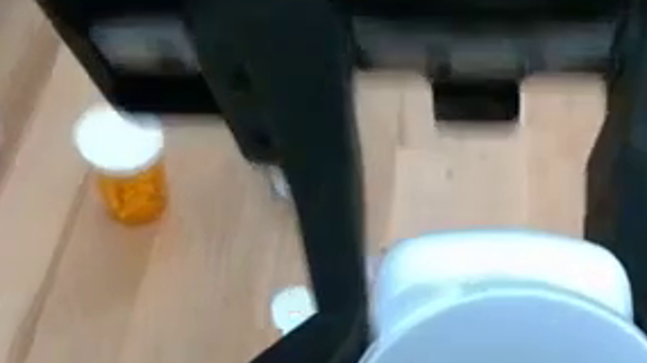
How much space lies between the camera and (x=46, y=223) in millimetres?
454

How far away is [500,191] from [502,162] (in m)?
0.025

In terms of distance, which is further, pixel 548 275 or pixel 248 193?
pixel 248 193

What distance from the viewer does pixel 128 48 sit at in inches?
6.48

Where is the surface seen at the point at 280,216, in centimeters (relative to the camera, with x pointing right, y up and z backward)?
(-2.5, -2.2, -46.7)

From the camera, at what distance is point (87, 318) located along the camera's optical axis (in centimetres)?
42.4

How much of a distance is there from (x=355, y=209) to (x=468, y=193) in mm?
360

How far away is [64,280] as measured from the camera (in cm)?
43.5

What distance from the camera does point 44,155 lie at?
1.570 ft

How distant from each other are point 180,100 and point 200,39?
41 millimetres

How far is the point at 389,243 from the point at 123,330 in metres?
0.162

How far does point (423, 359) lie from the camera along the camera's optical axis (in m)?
0.074

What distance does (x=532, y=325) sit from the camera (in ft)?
0.238

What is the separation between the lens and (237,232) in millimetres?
459

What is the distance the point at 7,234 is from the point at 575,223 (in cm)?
35.1

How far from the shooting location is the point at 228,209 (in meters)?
0.467

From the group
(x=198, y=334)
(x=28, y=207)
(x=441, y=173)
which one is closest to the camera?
(x=198, y=334)

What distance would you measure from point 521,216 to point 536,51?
337mm

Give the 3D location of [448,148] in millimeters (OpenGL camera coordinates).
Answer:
(87, 23, -504)

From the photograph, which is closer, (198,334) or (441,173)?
(198,334)

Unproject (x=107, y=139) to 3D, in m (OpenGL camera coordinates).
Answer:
(-0.113, 0.022, -0.412)

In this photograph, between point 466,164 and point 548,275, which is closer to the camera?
point 548,275

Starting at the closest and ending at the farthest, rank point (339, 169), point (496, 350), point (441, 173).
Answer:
point (496, 350) < point (339, 169) < point (441, 173)
